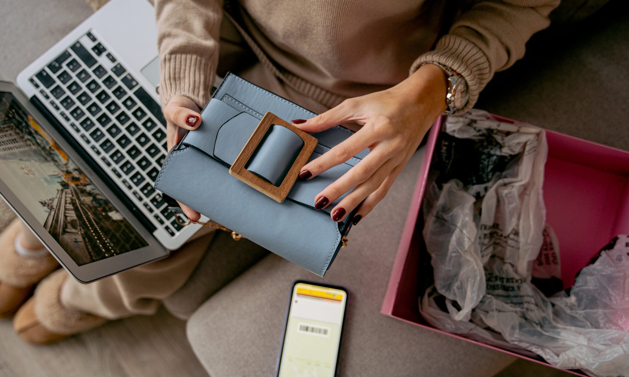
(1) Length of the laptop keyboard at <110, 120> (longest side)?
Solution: 280 mm
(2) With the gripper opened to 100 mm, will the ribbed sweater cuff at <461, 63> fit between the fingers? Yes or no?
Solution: yes
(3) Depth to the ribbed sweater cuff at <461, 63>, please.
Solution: 468 mm
